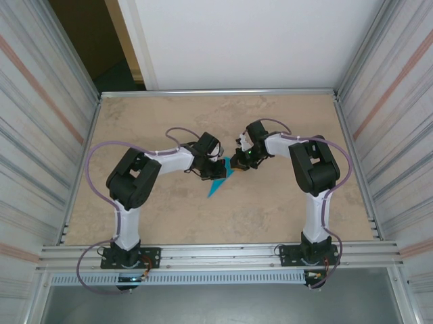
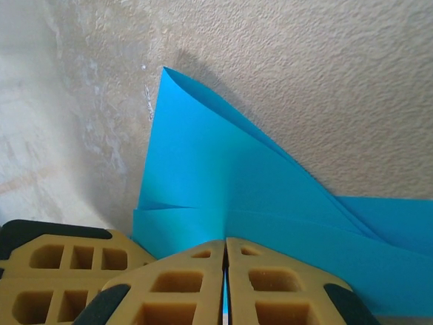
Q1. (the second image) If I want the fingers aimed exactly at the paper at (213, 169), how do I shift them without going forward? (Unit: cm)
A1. Slide 0.4 cm left and 2.9 cm up.

